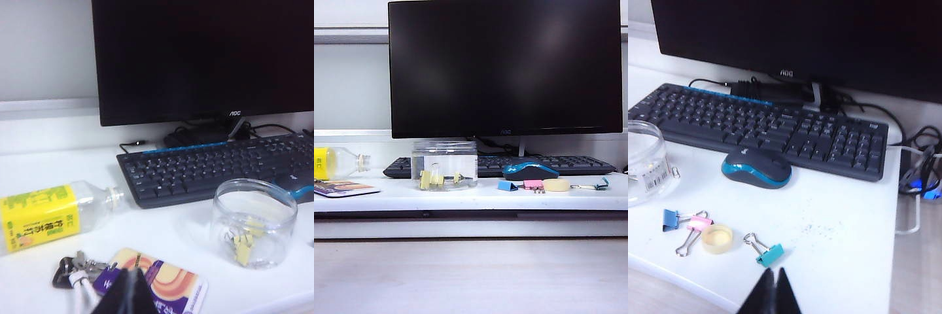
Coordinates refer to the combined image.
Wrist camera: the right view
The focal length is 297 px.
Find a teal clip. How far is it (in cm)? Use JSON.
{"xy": [768, 251], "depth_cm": 30.4}
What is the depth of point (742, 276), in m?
0.29
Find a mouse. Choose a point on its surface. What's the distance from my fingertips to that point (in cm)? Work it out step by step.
Where the fingertips would meet: pixel (777, 272), depth ~ 9.6 cm
Mouse: pixel (755, 167), depth ~ 39.3 cm
Forward = object depth - fingertip depth = 39.3 - 9.6 = 29.7 cm
Right of the fingertips ~ -5.6 cm
Down from the fingertips ~ -2.3 cm
Distance = sqrt(forward**2 + right**2 + down**2) = sqrt(29.7**2 + (-5.6)**2 + (-2.3)**2) = 30.3 cm
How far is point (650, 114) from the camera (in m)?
0.51
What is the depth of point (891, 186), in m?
0.43
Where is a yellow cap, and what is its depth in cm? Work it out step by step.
Location: (716, 238)
Edge pixels: (701, 239), (732, 239)
Apparent size = 732 - 701 = 31 px
Physical size ~ 3.3 cm
Depth = focal length * physical size / apparent size = 297 * 3.3 / 31 = 31.6 cm
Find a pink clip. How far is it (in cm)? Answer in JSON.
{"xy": [699, 223], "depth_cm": 33.7}
